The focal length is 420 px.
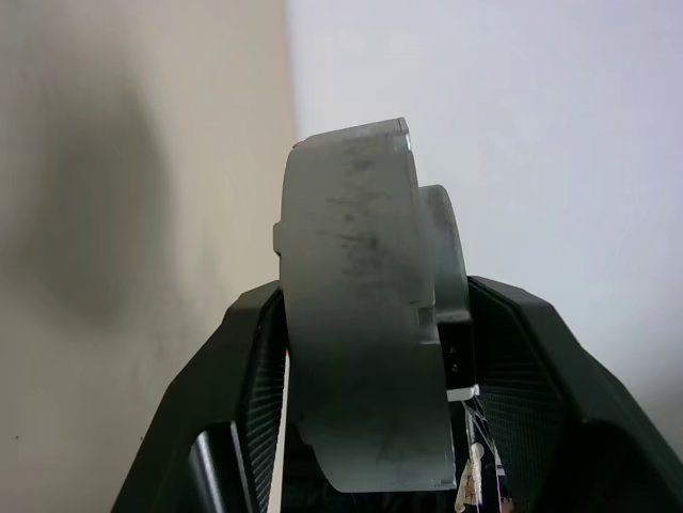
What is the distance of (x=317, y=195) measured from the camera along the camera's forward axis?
89 millimetres

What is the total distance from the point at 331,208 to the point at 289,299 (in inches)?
0.81

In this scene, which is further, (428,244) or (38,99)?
(38,99)

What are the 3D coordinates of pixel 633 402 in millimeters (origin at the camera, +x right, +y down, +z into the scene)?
(44, 21, 62)

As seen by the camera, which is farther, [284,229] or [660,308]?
[660,308]

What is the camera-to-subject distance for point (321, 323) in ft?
0.26

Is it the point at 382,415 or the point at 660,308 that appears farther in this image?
the point at 660,308

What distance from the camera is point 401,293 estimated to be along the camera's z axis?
3.02 inches

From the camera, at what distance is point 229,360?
6.7 cm

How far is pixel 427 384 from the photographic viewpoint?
0.08 meters

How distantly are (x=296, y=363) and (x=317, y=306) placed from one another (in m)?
0.01

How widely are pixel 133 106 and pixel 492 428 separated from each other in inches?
7.40

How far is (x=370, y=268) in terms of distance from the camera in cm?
8.0

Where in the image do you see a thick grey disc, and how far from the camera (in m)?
(363, 322), 0.078 m

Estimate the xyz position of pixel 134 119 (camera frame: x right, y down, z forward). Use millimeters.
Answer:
(-92, -63, 184)

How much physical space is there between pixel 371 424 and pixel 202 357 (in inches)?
1.39

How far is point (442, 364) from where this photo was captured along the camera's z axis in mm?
75

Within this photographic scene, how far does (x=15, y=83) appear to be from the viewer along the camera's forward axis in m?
0.12
